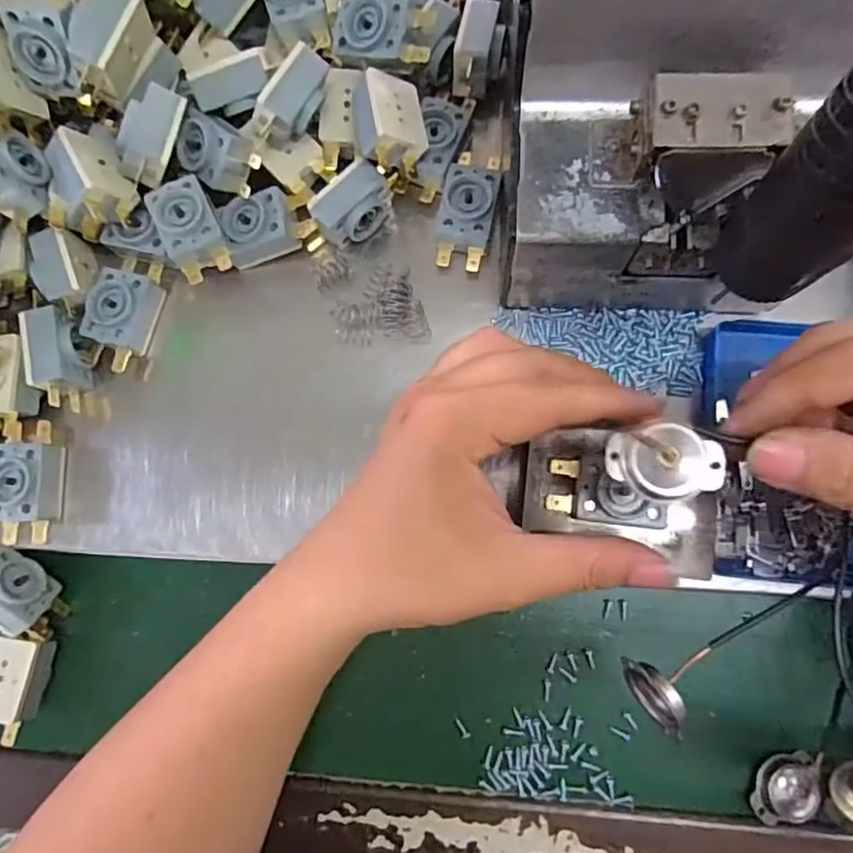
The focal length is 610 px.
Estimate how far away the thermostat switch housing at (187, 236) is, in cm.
28.6
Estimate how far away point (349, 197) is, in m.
0.291
